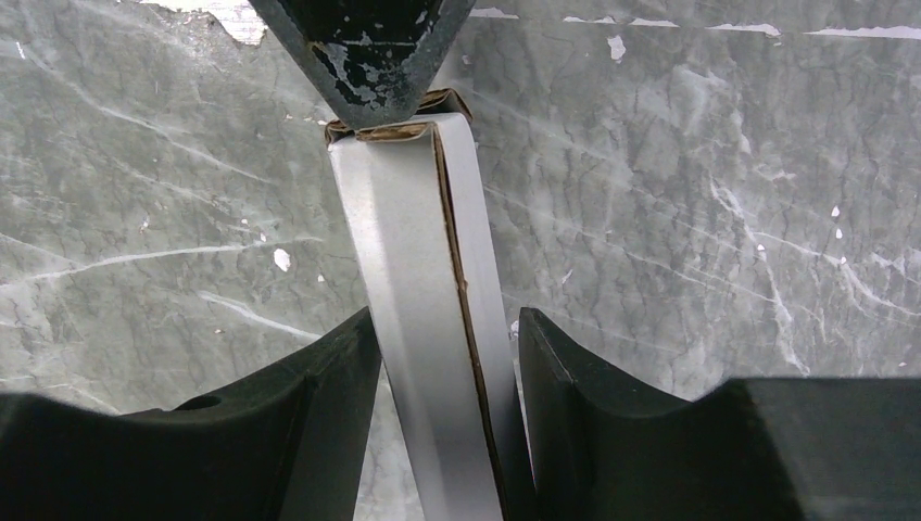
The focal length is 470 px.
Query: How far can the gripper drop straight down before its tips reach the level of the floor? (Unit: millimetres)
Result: 36 mm.
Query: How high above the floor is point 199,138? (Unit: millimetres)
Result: 0 mm.
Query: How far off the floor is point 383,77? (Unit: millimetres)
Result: 97 mm.
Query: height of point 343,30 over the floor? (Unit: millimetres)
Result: 101 mm.
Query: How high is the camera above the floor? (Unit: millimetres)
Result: 172 mm.
